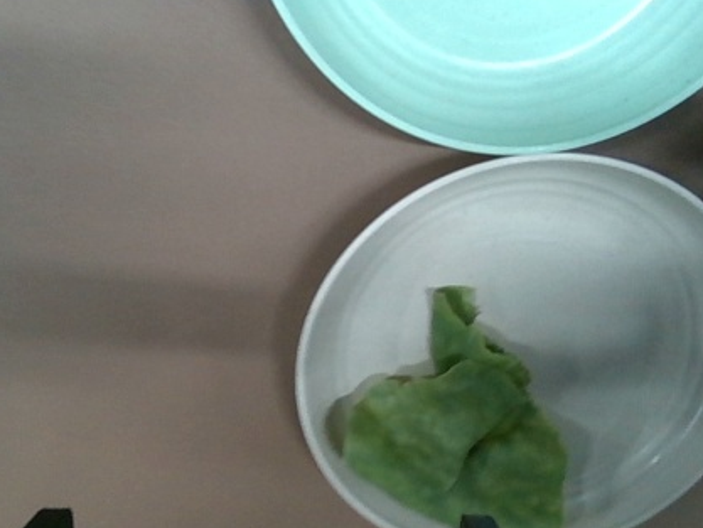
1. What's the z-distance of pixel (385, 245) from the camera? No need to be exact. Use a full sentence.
From where the picture was taken, pixel (385, 245) is about 0.28 meters away.
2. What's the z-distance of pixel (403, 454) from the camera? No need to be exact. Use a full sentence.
From where the picture was taken, pixel (403, 454) is about 0.29 meters away.
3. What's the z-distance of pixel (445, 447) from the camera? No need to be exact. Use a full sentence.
From where the picture was taken, pixel (445, 447) is about 0.29 meters away.
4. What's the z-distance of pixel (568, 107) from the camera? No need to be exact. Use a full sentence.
From where the picture was taken, pixel (568, 107) is about 0.26 meters away.
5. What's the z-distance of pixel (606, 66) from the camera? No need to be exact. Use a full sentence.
From where the picture was taken, pixel (606, 66) is about 0.26 meters away.
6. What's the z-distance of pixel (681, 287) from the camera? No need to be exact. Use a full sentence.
From where the picture was taken, pixel (681, 287) is about 0.29 meters away.
